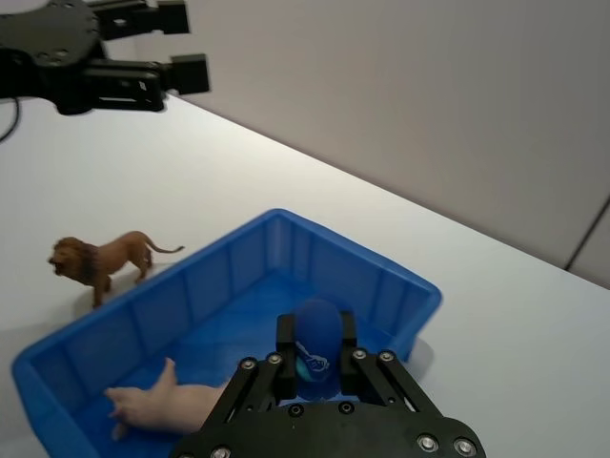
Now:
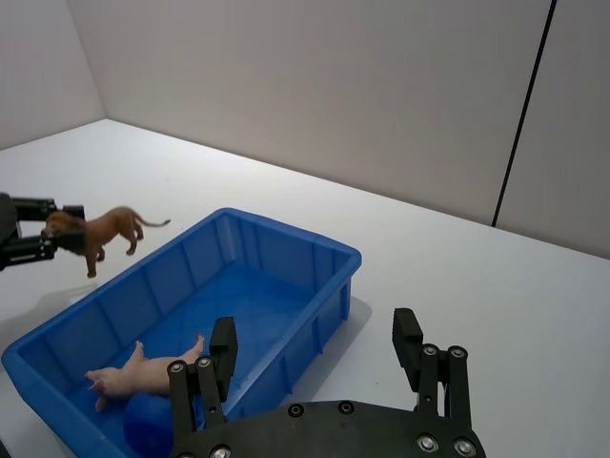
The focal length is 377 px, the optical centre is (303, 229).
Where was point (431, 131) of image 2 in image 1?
[516, 153]
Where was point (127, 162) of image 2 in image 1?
[160, 133]
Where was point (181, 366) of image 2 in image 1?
on the gripper
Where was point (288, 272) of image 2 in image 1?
[341, 293]
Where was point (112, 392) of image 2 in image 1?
[135, 422]
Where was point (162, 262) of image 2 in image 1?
[204, 265]
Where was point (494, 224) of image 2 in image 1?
[568, 268]
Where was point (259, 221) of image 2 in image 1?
[319, 232]
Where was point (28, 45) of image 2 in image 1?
out of view
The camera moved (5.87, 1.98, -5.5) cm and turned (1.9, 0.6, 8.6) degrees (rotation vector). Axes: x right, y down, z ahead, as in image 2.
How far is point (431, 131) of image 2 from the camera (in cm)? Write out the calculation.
In image 1: (516, 153)
Lens distortion: small
With the camera's turn undone = (516, 153) rotated by (-1.9, -0.6, -8.6) degrees = (497, 136)
Shift in x = 497 - 431 = 66 px
Pixels from centre = 497 - 303 = 194 px
Depth = (focal length * move right - pixels from centre * move ahead) / shift = (377 * 5.87 - 194 * (-5.5)) / 66 = (2212.99 - (-1067)) / 66 = 3279.99 / 66 = 49.7 cm
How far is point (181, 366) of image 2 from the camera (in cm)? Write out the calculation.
In image 1: it moves with the camera, so can't triangulate
Depth by eye ~ 14.4 cm
